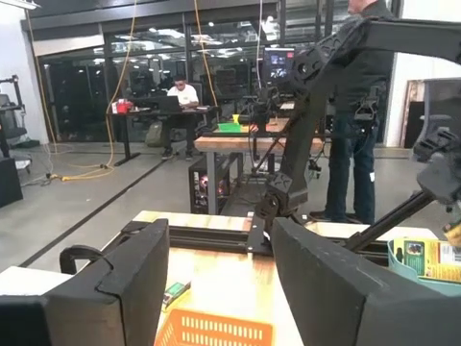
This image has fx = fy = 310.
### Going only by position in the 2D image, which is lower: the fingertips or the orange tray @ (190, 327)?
The orange tray @ (190, 327).

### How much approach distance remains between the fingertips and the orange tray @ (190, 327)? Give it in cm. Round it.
26 centimeters.

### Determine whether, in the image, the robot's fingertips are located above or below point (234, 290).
Above.

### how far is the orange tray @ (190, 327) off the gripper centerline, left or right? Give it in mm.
19 millimeters left.

